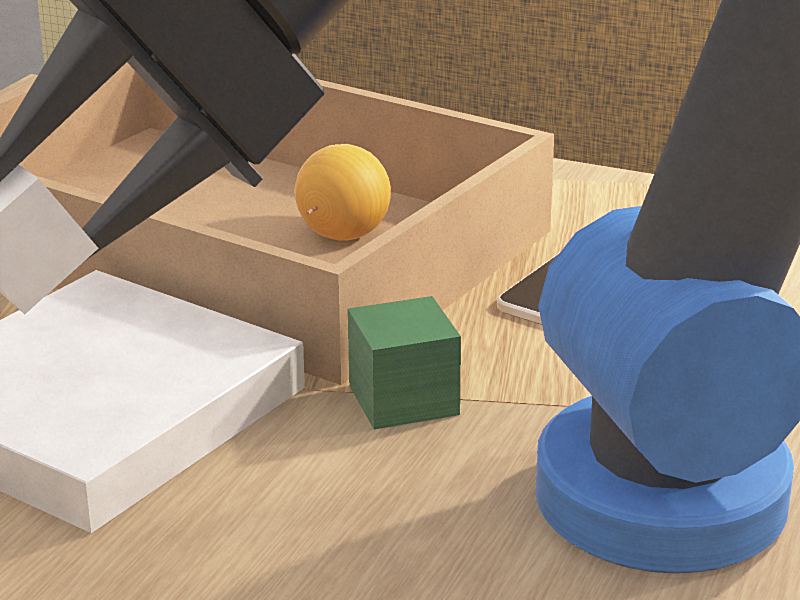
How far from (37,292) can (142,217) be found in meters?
0.059

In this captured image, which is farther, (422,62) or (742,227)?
(422,62)

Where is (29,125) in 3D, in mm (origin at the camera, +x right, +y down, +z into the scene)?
(-154, -73, 701)

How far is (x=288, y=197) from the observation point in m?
1.258

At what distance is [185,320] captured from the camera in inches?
40.32

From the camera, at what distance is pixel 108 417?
3.034 ft

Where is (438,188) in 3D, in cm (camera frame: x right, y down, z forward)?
(2.8, -8.2, 124.0)

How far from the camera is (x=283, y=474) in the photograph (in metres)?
0.934

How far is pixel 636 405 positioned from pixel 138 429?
0.279m

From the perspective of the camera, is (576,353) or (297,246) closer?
(576,353)

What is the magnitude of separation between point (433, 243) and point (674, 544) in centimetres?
30.3

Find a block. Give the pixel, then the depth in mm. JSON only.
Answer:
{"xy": [404, 362], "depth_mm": 959}

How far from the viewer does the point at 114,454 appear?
2.925ft

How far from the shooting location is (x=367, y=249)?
101.4 centimetres

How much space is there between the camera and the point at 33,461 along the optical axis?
889 millimetres

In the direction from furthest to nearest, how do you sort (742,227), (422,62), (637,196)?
1. (422,62)
2. (637,196)
3. (742,227)

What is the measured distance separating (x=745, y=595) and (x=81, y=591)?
1.086ft

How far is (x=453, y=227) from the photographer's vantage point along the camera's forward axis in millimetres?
1087
